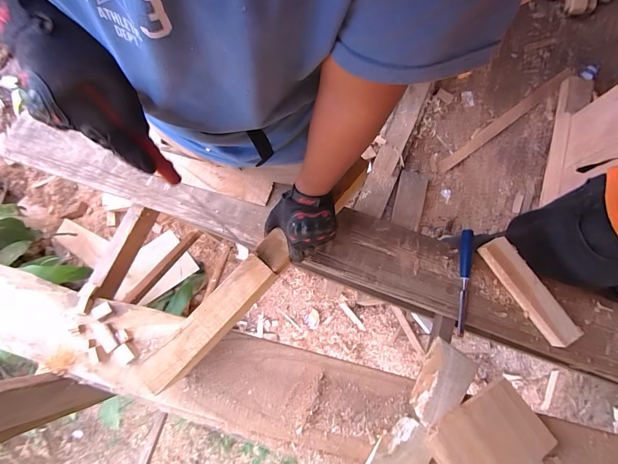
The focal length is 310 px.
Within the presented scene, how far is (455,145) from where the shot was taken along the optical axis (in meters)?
1.424

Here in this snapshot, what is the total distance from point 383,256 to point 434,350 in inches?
8.45

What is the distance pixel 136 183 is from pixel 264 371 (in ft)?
1.655

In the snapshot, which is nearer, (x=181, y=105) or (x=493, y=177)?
(x=181, y=105)

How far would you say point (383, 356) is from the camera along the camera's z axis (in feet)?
4.274

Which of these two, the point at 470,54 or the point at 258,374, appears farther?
the point at 258,374

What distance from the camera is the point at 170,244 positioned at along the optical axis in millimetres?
1507

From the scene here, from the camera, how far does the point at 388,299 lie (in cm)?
73.8

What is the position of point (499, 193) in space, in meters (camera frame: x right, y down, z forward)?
(0.842, -0.171, 1.371)

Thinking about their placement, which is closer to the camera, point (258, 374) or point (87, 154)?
point (258, 374)

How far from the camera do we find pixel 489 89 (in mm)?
1473

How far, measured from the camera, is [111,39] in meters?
0.252

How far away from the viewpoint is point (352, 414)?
0.607 meters

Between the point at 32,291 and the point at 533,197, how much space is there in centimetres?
174.8

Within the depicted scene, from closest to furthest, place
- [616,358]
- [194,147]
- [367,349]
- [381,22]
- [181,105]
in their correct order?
[381,22] → [181,105] → [194,147] → [616,358] → [367,349]

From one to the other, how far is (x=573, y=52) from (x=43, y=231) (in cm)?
264.6

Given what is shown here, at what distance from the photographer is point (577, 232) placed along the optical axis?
620 mm

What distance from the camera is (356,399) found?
2.019 feet

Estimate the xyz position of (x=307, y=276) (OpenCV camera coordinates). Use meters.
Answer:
(-0.006, 0.192, 1.325)

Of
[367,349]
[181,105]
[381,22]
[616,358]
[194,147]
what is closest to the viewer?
[381,22]

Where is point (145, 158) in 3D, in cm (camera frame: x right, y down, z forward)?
(-18.0, -8.1, 34.1)

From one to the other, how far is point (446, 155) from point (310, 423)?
4.137 ft

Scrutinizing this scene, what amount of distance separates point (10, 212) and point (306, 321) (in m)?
1.183
